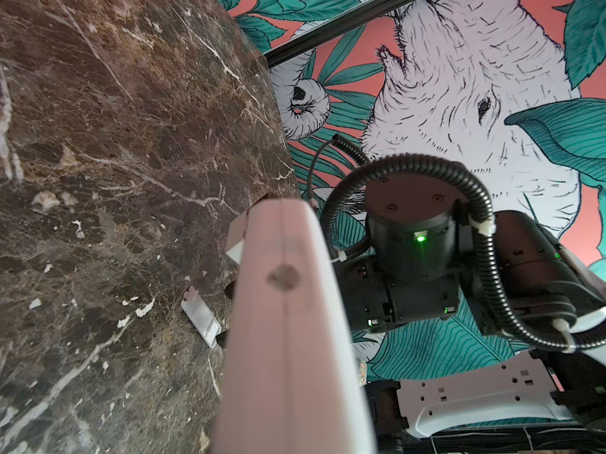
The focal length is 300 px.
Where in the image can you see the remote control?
(285, 340)

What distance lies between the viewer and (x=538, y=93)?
675mm

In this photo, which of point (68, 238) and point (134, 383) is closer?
point (68, 238)

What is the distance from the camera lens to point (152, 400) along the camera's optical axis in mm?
227

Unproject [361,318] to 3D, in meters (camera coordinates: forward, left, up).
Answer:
(0.245, -0.046, -0.068)

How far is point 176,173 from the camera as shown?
309mm

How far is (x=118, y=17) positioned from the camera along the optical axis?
27.3 cm

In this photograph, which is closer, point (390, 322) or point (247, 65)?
point (390, 322)

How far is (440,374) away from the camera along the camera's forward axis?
2.576ft

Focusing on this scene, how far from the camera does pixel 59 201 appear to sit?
0.188 metres

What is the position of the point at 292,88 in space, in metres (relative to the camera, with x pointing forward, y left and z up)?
(0.830, 0.031, 0.376)

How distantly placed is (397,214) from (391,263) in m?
0.039

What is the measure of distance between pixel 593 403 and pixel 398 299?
28.4 centimetres

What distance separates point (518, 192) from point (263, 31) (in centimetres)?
70.8

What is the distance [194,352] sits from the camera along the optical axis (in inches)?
11.03

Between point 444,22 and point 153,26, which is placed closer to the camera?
point 153,26

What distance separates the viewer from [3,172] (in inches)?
6.31

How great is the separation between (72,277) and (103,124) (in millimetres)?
121
